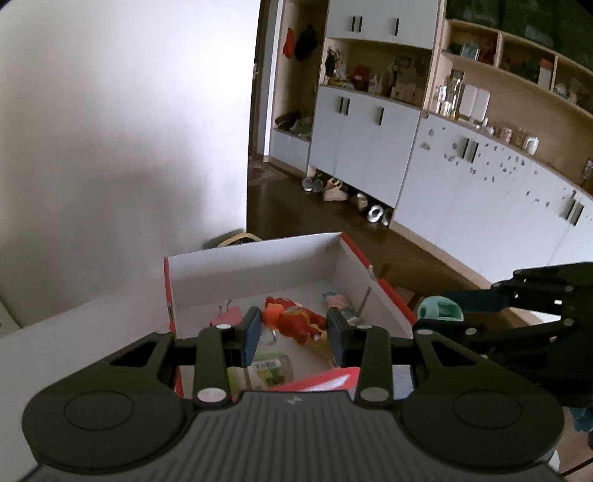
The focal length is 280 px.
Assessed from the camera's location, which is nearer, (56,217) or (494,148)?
(56,217)

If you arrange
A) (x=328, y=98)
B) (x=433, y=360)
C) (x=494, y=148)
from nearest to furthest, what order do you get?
(x=433, y=360), (x=494, y=148), (x=328, y=98)

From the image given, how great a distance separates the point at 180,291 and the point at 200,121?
80.9 cm

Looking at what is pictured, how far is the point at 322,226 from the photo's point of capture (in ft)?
6.69

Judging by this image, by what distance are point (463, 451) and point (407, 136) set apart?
1.98m

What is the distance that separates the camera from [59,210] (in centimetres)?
71.5

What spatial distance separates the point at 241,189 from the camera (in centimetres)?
126.6

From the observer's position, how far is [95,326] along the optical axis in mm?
339

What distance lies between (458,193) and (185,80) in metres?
1.65

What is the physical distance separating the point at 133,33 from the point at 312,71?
2.19m

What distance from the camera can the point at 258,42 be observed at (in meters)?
2.25

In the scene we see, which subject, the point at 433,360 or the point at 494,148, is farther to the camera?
the point at 494,148

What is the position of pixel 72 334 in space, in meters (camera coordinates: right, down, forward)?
(-0.347, 0.139, 0.314)

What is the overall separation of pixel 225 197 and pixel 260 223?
0.77m

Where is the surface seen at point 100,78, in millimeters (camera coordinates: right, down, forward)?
(-618, -535, 599)

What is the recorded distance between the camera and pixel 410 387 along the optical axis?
327 millimetres

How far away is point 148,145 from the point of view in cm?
85.6

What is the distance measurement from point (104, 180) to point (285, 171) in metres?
2.15

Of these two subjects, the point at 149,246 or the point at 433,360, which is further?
the point at 149,246

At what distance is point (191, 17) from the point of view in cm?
66.9

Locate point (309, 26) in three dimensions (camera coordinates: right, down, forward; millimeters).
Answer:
(154, -2172, 2119)

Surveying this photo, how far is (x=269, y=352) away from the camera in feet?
1.16

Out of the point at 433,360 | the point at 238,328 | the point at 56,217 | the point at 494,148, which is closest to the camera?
the point at 433,360
